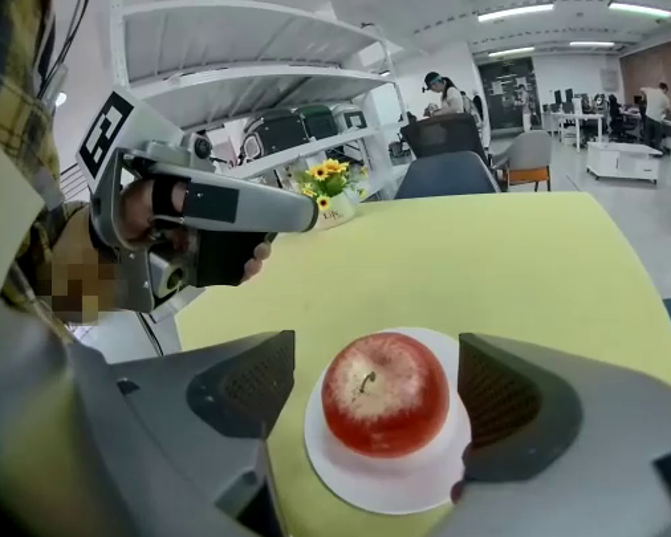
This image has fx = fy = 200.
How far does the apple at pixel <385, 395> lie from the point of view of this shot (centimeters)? Estimated at 9.1 centimeters.
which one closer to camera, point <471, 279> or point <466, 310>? The nearer one is point <466, 310>.
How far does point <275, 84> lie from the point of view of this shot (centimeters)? Estimated at 84.9 centimeters.
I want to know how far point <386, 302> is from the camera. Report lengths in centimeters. The camera is 25.3 centimeters from point <386, 302>.
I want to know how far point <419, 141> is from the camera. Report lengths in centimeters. About 94.3 centimeters.
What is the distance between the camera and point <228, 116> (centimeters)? About 105.8 centimeters.
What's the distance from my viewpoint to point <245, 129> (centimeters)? It's 90.5 centimeters away.
